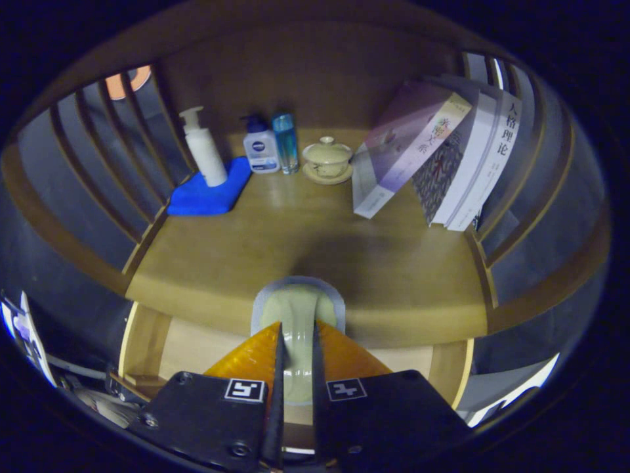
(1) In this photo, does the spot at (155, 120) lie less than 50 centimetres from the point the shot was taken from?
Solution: yes
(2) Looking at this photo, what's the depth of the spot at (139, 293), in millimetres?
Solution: 229 millimetres
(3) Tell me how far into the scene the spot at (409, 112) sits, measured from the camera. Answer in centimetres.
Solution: 18.9 centimetres
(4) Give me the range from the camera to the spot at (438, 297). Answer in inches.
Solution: 8.3 inches
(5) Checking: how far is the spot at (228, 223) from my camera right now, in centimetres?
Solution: 31.2 centimetres
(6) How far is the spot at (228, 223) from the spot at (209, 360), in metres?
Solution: 0.276 metres
